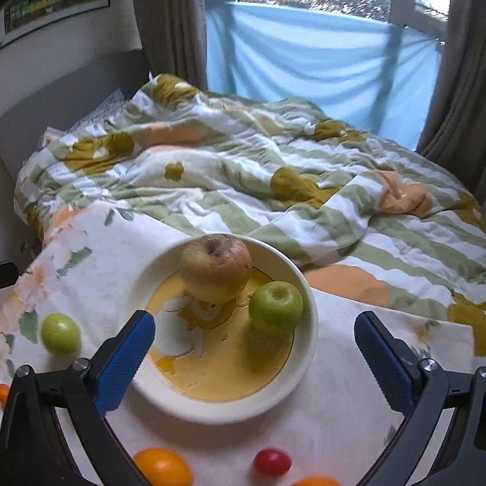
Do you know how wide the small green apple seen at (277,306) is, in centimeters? 4.9
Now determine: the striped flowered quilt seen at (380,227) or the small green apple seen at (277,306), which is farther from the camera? striped flowered quilt
